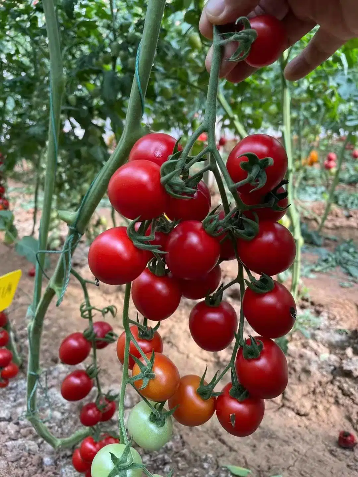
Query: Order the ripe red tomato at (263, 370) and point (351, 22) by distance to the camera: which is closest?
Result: the ripe red tomato at (263, 370)
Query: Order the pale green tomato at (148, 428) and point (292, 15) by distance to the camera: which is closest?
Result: the pale green tomato at (148, 428)
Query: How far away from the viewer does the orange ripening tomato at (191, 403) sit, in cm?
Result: 28.3 cm
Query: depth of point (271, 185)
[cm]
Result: 25.7 cm
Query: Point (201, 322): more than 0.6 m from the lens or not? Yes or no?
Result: no
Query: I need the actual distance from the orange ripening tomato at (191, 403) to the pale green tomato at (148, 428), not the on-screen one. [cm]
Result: 2.7 cm
